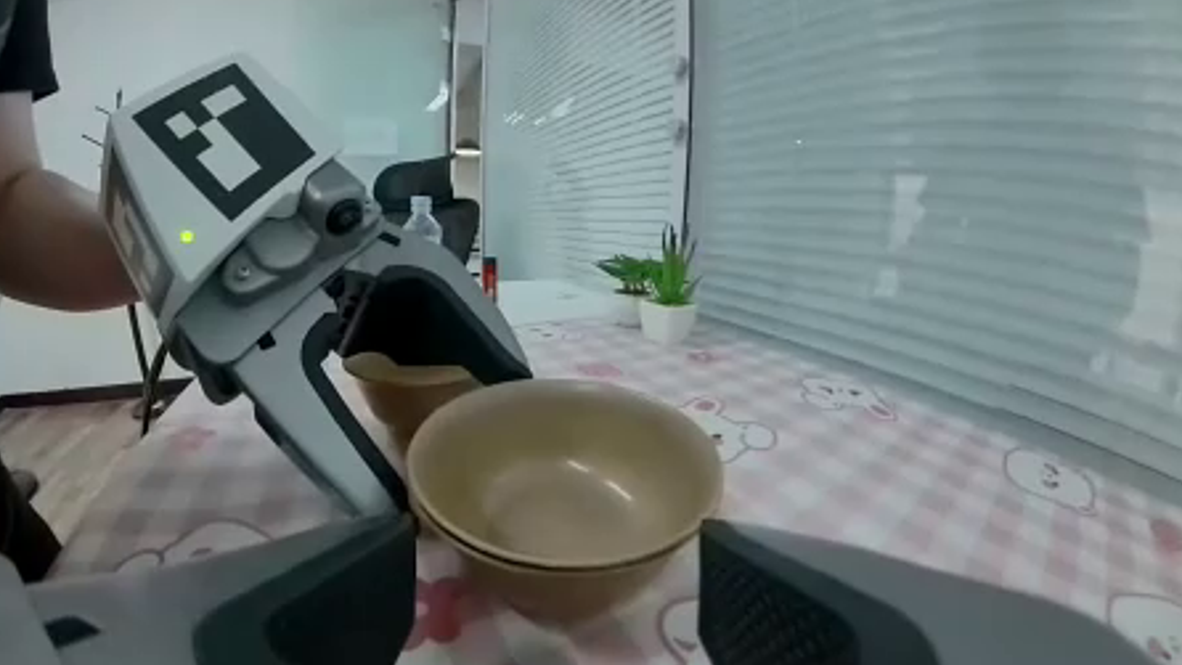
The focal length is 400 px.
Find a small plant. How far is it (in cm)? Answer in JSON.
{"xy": [671, 279], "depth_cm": 44.5}
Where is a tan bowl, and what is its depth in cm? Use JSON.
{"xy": [401, 393], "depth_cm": 21.6}
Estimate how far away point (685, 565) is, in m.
0.155
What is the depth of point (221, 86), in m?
0.110
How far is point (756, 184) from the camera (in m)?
0.473
